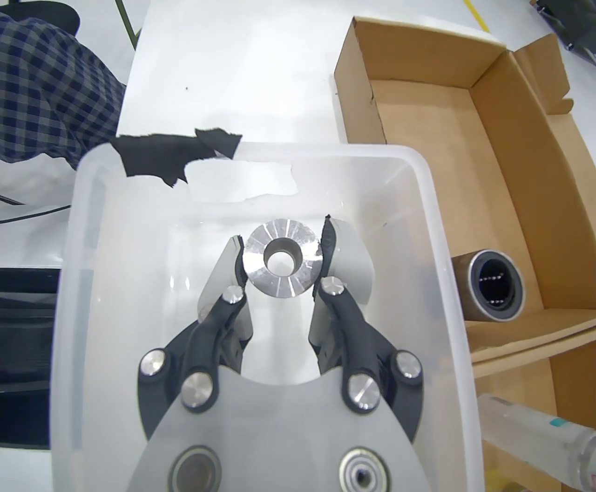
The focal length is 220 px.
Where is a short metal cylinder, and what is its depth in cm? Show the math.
Pixel: (489, 281)
Edges: (482, 249), (498, 321)
Size in pixels = √((498 - 482)² + (321 - 249)²) = 74 px
Actual size ≈ 4.9 cm
Distance = focal length × actual size / size in pixels = 220 × 4.9 / 74 = 14.6 cm
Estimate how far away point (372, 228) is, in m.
0.185
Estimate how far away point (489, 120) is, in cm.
26.7
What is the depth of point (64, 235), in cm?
39.6
